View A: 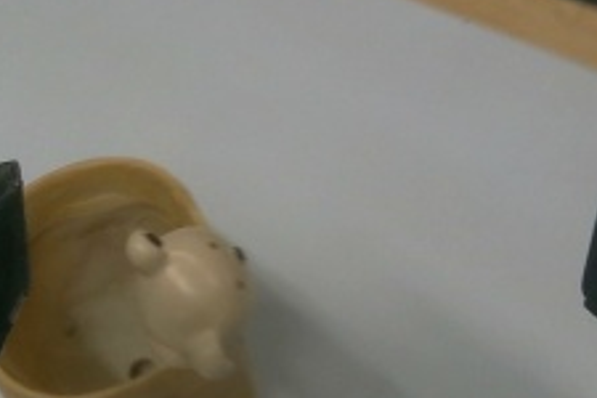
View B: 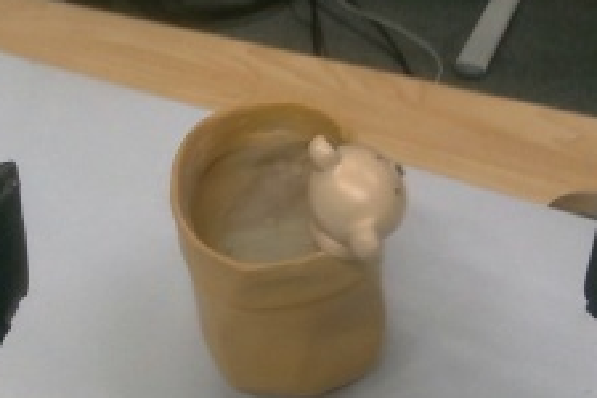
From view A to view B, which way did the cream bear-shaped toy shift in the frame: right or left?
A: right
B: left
A
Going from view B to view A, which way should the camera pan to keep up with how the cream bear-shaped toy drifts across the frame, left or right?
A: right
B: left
B
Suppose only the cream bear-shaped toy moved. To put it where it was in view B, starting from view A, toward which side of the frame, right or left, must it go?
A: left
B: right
B
